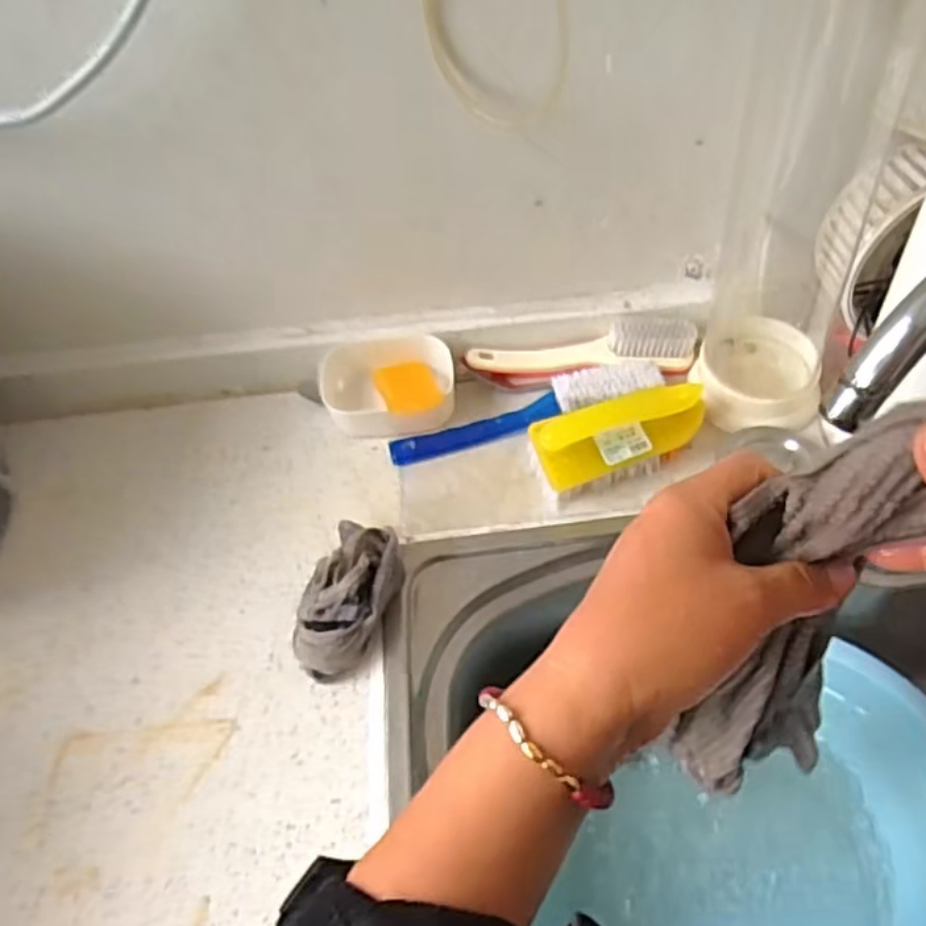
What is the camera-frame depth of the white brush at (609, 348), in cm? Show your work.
Edge pixels: (469, 348), (697, 344)
Real span across the view ≈ 19.7 cm
Apparent span = √((697 - 469)² + (348 - 344)²) = 228 px
Focal length ≈ 810 px
Depth = focal length × real span / apparent span = 810 × 19.7 / 228 = 70.0 cm
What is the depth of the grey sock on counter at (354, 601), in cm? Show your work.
Edge pixels: (381, 527), (312, 678)
Real span across the view ≈ 11.4 cm
Apparent span = √((381 - 312)² + (678 - 527)²) = 166 px
Depth = focal length × real span / apparent span = 810 × 11.4 / 166 = 55.6 cm
